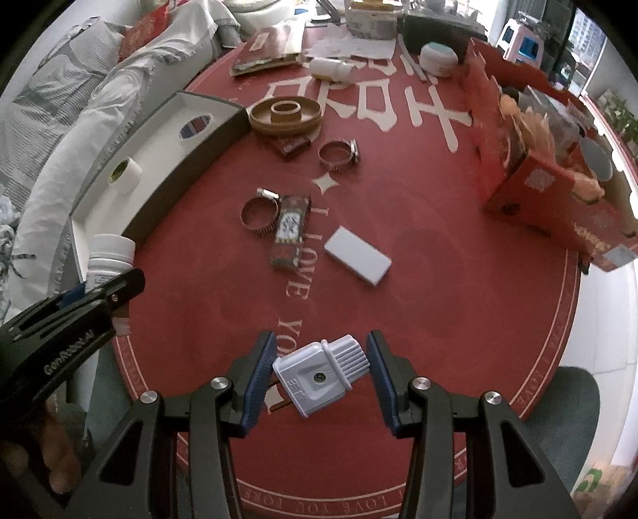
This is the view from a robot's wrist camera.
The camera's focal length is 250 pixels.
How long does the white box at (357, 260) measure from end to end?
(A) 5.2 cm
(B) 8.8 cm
A
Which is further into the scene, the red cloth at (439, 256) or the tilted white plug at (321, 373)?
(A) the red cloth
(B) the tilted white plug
A
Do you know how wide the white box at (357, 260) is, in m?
0.026 m.
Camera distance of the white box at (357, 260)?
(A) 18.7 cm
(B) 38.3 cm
A
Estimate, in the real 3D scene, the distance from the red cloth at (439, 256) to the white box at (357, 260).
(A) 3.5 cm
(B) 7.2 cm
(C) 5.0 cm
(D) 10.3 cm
B
